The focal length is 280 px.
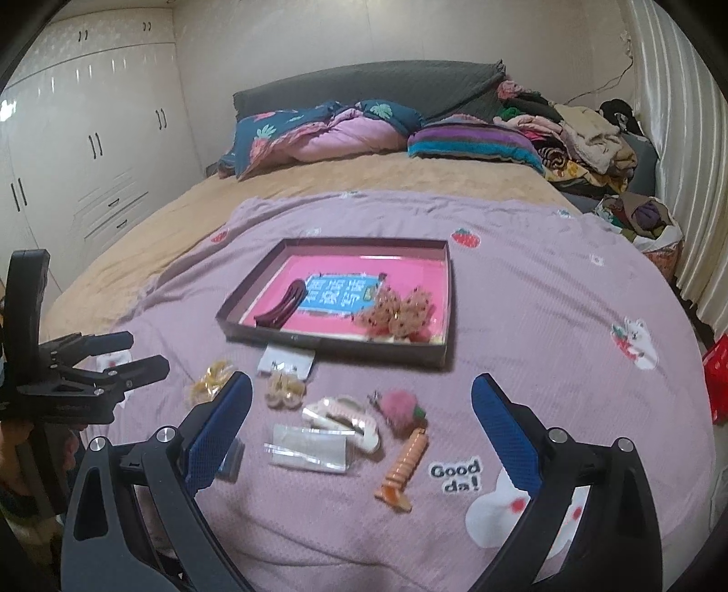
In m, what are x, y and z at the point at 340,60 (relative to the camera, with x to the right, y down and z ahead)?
(-0.169, -1.906, 1.612)

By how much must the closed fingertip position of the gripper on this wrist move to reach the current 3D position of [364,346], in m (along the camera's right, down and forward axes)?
(0.002, 0.014, 0.167)

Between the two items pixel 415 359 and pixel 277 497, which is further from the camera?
pixel 415 359

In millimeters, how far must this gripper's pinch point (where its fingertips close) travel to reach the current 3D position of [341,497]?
152

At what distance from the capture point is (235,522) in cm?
17.8

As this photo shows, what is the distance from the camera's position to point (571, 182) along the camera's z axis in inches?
45.92

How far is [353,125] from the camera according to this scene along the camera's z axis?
1.185m

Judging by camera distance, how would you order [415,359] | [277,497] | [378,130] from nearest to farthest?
[277,497] < [415,359] < [378,130]

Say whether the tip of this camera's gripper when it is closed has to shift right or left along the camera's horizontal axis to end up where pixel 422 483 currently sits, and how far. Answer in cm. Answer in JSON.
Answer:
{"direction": "right", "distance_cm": 5.2}

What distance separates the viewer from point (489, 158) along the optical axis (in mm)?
1010

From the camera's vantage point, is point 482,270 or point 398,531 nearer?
point 398,531

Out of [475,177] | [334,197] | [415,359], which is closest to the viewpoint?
[415,359]

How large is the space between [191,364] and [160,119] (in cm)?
280.7

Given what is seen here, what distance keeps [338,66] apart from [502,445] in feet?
8.157

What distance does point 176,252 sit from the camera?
2.215 feet

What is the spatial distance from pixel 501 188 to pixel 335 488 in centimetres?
87.0

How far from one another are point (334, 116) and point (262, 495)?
5.008 ft

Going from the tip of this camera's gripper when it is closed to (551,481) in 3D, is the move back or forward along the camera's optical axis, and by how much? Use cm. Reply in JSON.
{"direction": "back", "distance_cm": 8.2}

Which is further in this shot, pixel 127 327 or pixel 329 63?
pixel 329 63

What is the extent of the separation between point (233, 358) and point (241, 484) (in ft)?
0.565

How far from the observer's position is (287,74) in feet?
5.669

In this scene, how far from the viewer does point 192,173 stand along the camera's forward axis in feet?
7.515

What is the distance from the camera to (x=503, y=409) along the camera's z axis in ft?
0.274

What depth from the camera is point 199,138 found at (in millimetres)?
2177

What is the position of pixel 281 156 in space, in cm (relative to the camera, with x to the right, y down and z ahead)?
(-40.7, -72.9, 125.0)

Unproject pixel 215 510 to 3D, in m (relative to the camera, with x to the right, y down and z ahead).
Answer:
(-0.141, 0.204, 0.185)

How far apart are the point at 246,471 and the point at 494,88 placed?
2.299m
